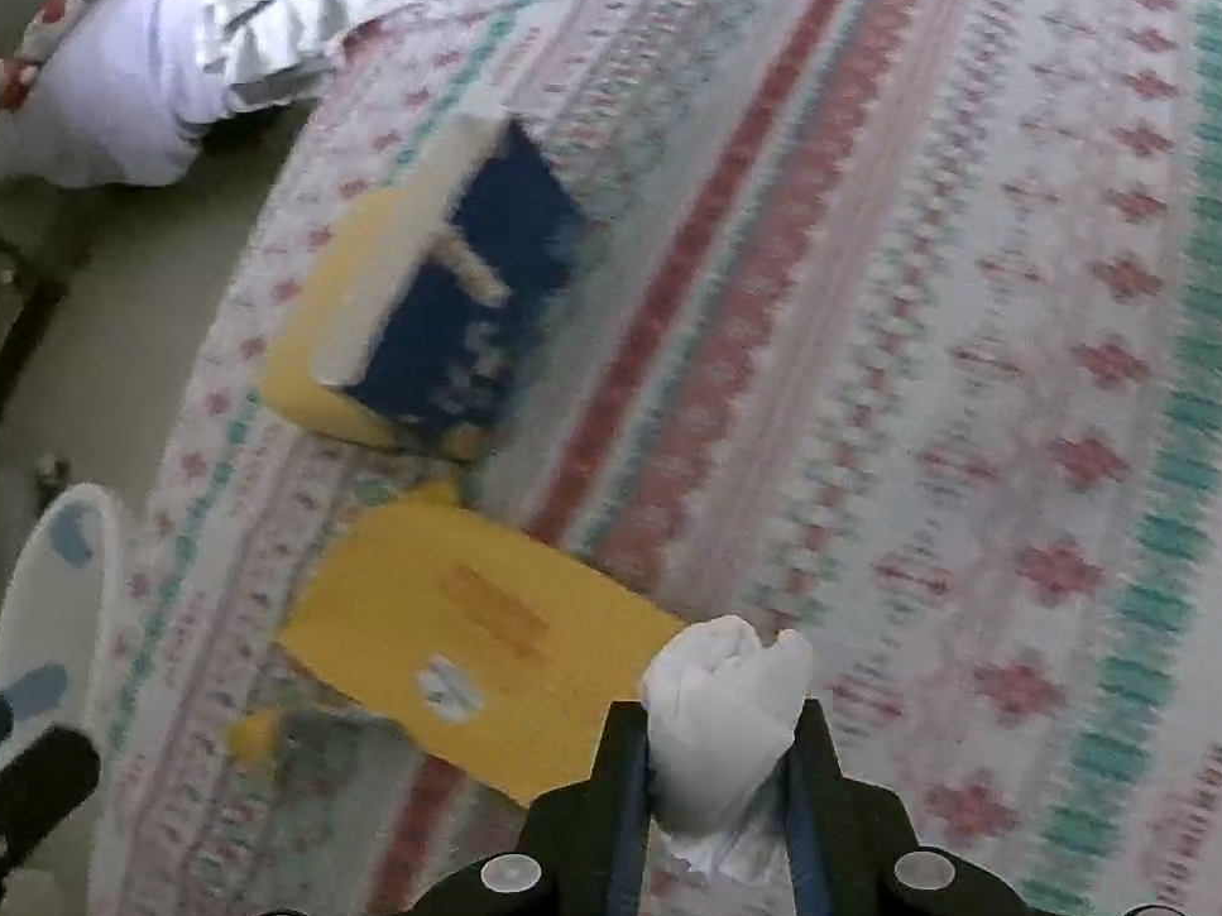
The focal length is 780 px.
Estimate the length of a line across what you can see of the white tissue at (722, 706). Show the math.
Physical size ~ 4.0 cm
Edges: (701, 869), (734, 616)
Size in pixels = sqrt((734 - 701)**2 + (869 - 616)**2) = 255 px
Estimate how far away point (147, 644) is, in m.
0.247
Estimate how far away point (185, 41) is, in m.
0.527
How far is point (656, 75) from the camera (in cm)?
26.2
